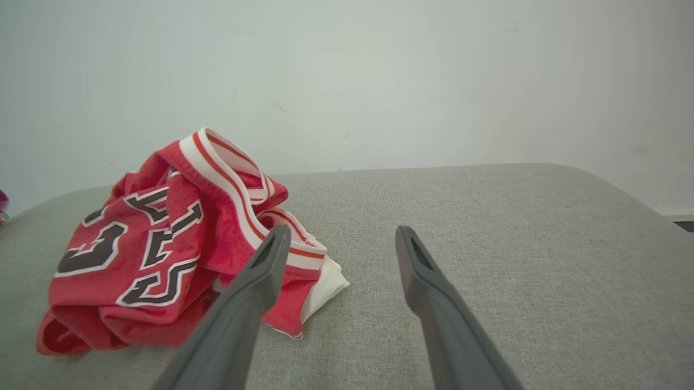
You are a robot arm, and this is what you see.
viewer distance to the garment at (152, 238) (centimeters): 17.4
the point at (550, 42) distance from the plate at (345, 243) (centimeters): Not in this picture.
